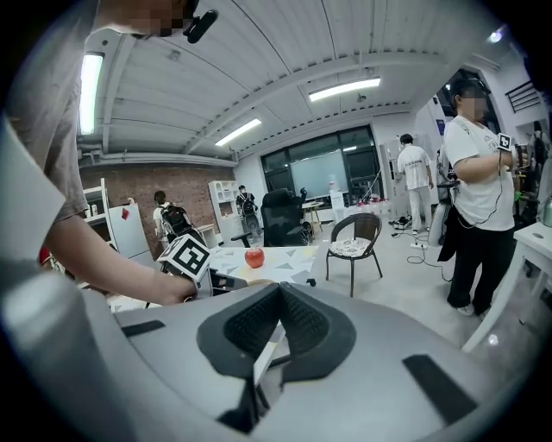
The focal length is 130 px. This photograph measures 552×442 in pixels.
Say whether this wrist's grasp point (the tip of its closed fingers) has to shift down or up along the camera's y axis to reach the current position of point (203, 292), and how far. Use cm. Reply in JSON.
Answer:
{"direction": "down", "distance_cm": 7.5}

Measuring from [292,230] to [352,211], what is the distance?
288.6cm

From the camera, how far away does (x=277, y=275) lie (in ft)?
1.37

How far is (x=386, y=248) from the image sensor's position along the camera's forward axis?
1601 mm

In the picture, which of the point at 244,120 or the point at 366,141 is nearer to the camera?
the point at 244,120

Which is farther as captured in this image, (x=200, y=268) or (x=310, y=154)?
(x=310, y=154)

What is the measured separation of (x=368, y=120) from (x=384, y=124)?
0.43 m

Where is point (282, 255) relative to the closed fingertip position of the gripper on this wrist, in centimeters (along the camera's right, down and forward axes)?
(1.9, 10.4, 45.9)

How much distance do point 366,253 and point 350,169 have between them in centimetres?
323.6

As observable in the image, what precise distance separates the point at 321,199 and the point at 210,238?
3329 millimetres

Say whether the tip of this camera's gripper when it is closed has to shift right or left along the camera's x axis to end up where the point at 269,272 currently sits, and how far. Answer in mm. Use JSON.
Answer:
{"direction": "left", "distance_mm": 30}

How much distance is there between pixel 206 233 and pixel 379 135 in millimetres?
5142

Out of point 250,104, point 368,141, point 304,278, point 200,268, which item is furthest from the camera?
point 368,141

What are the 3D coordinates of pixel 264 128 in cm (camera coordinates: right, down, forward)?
(-41.1, -244.7, 305.9)

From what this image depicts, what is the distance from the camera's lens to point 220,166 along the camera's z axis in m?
3.99

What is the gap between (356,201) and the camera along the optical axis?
11.423 feet

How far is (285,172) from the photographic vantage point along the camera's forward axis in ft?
13.76

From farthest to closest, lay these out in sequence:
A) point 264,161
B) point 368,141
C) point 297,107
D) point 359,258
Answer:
1. point 264,161
2. point 368,141
3. point 297,107
4. point 359,258

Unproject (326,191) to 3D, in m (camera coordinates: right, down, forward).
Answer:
(1.414, -0.863, 3.775)

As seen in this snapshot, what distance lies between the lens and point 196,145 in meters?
2.55

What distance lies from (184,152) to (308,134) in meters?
3.46

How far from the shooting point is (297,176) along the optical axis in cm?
404.6

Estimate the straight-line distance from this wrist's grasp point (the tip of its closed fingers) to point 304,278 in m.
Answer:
0.30

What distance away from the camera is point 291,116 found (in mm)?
2705

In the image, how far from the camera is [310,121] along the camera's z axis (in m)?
3.06

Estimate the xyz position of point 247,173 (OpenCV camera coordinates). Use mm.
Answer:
(-1147, -1611, 4374)

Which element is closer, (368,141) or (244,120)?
(244,120)
